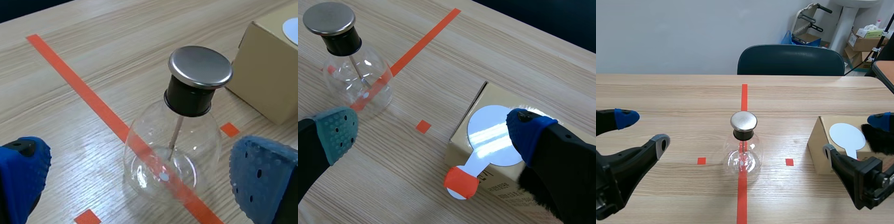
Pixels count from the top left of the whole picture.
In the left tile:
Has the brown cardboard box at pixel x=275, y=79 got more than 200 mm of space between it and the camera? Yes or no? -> Yes.
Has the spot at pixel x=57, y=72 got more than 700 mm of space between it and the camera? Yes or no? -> No.
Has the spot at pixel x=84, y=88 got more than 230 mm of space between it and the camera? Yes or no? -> Yes.
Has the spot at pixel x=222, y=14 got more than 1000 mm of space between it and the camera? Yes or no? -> No.
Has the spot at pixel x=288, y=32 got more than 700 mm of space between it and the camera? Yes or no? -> No.
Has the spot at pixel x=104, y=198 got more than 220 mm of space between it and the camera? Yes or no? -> Yes.
